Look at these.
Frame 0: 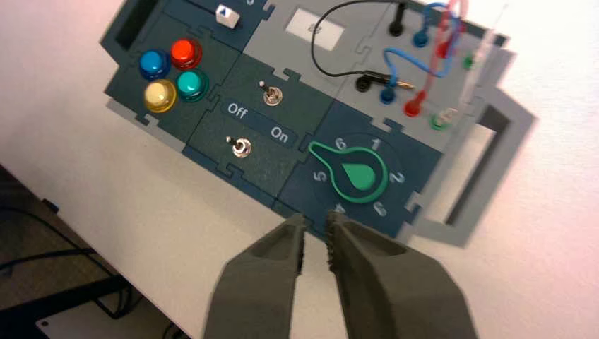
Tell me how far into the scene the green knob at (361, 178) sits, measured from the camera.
Approx. 8.9 in
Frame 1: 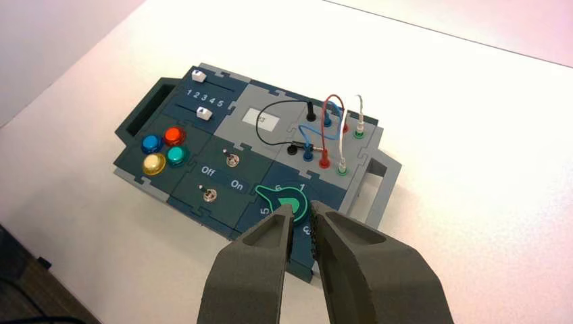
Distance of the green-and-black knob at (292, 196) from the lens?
Approx. 12.8 in
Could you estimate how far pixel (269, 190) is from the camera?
Approx. 13.0 in
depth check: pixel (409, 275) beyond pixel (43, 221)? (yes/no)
No
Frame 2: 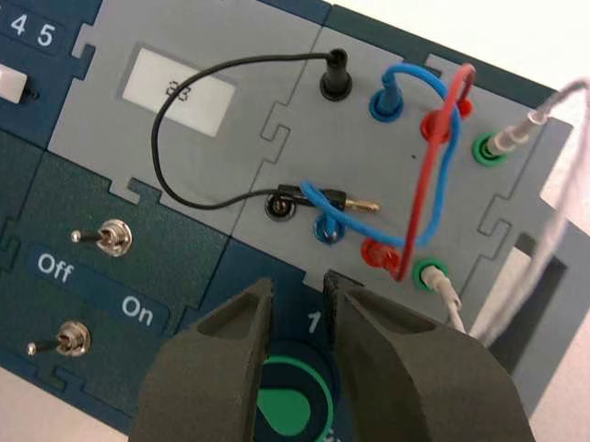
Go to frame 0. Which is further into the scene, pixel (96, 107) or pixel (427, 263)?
Pixel (96, 107)
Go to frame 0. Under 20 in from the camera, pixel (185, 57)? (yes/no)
Yes
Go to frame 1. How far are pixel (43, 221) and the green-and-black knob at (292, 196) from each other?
Approx. 17.4 in
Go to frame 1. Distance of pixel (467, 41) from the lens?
Approx. 19.4 in
